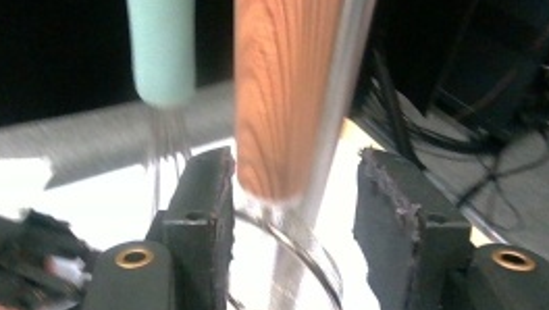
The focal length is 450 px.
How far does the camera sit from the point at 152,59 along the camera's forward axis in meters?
0.15

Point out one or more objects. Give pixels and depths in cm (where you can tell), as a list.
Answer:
- wooden-handled utensil [290, 42]
- mint handle [159, 1]: 13.3 cm
- wire ring [294, 281]

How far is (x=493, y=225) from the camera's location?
1379 mm

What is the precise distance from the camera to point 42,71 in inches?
49.16

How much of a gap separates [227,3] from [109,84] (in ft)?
1.53

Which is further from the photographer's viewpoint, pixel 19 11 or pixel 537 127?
pixel 537 127

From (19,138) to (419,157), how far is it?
130.5cm

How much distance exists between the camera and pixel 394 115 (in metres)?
1.42

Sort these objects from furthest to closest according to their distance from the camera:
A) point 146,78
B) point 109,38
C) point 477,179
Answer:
point 477,179 → point 109,38 → point 146,78

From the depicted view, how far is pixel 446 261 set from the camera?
75 millimetres

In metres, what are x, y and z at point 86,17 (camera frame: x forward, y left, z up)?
(1.218, 0.516, 0.376)

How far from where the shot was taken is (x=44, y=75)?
126.2 centimetres

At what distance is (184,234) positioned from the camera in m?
0.07

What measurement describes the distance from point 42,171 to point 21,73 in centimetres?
108.2

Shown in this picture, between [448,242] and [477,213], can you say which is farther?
[477,213]

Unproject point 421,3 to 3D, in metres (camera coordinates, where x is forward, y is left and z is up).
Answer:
(1.262, -0.398, 0.413)

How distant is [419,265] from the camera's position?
2.99 inches

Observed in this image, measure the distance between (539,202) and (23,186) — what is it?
1562mm
